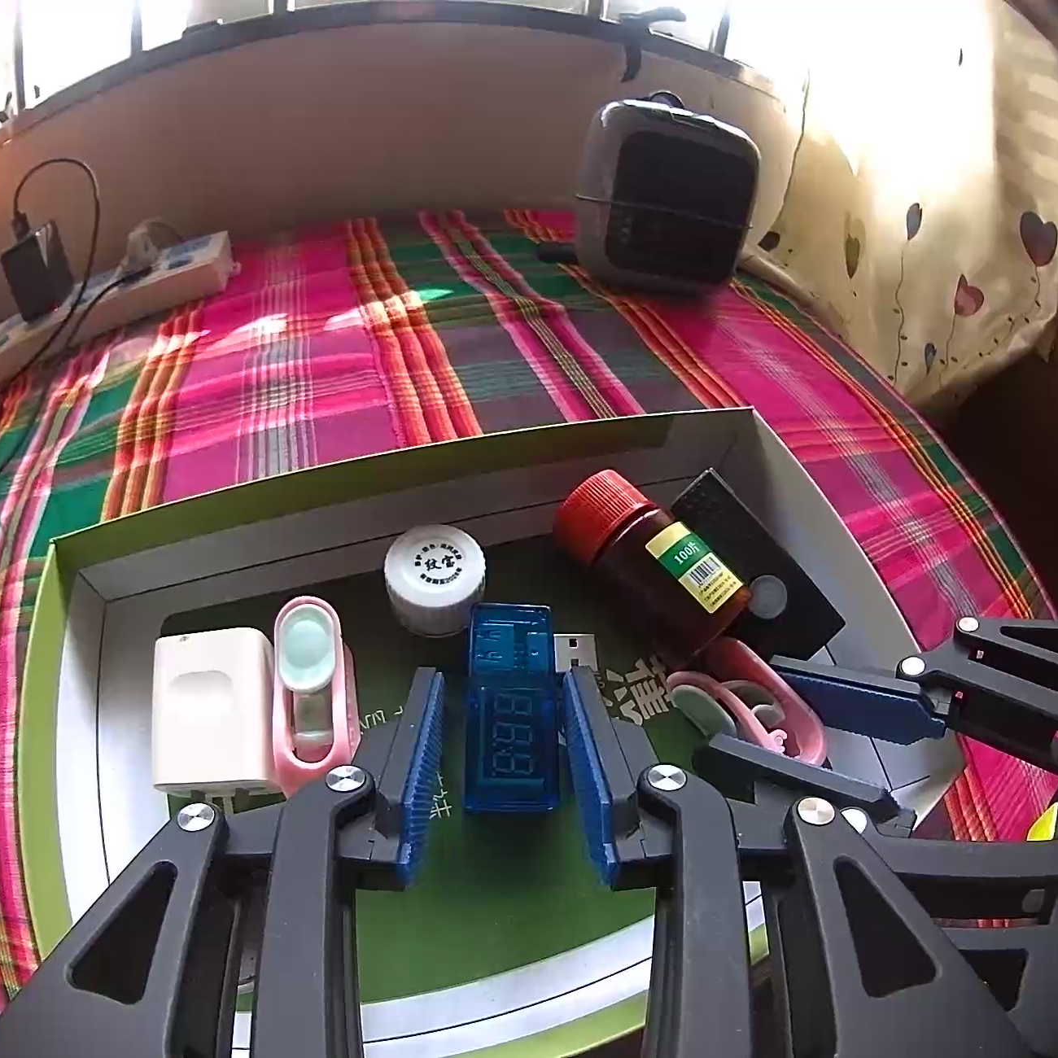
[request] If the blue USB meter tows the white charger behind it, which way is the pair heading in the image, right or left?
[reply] Right.
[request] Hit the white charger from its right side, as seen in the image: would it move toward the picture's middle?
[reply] No.
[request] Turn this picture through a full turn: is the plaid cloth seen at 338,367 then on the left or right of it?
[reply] Left.
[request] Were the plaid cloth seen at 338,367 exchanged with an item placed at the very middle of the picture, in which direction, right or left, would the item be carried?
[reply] Left.
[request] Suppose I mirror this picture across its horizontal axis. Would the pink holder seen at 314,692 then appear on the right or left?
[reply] Left.
